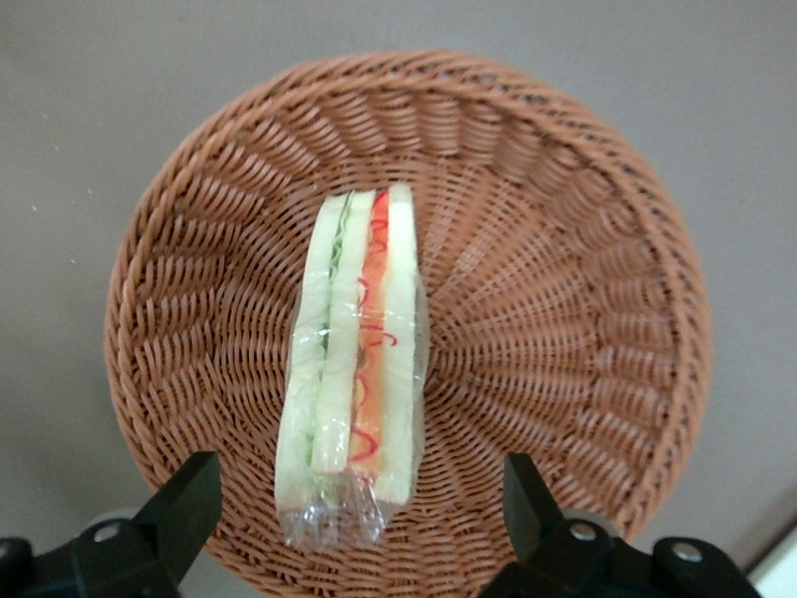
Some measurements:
(1) Is 1.8 centimeters more than the distance from the fingertips to the sandwich located at 353,363? Return JSON.
Solution: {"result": false}
(2) Is 9 centimeters more than the distance from the fingertips to the reddish-brown wicker basket located at 561,312? Return JSON.
Solution: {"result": false}
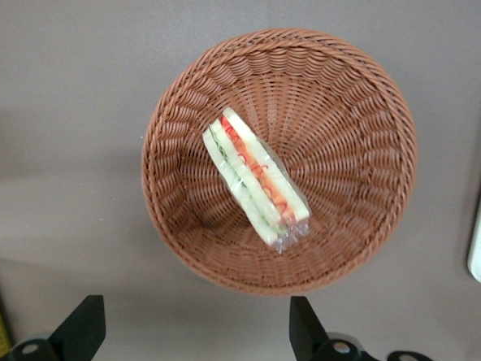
(3) Is 10 centimeters more than the distance from the fingertips to the basket located at 344,122? Return JSON.
Solution: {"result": false}
